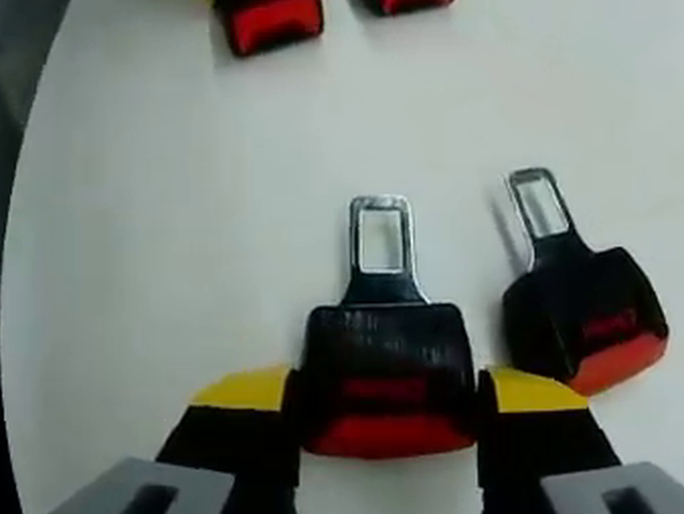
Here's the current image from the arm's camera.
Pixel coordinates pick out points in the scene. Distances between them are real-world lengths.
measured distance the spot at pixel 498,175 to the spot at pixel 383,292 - 8.4 cm
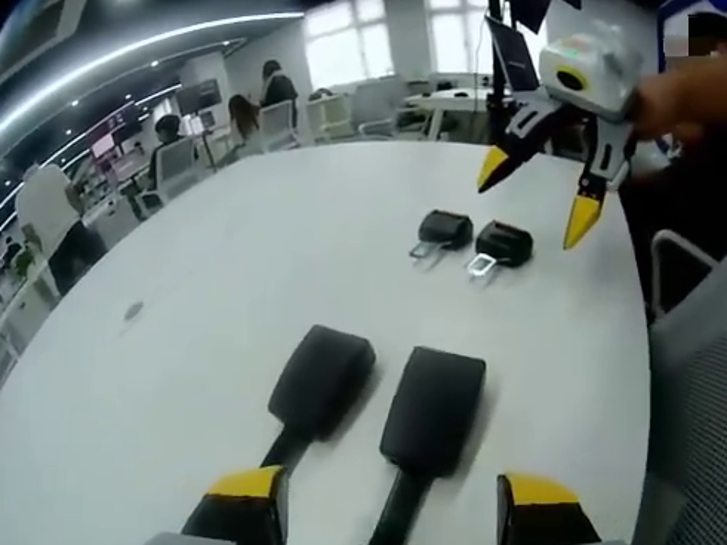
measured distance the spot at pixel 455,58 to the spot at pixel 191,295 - 454.3 cm
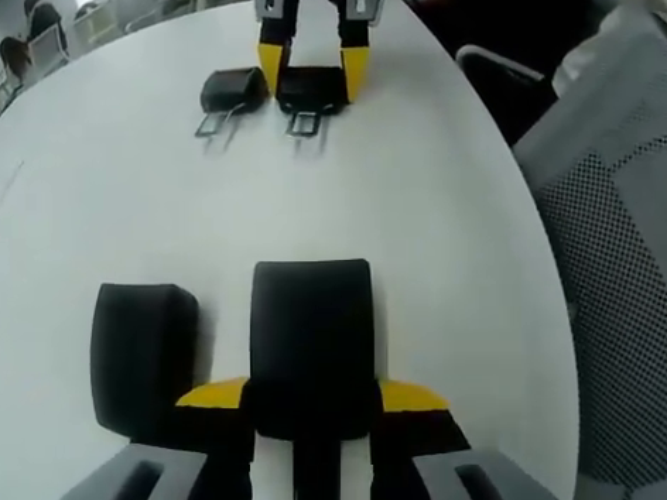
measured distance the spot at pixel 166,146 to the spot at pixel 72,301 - 14.4 cm
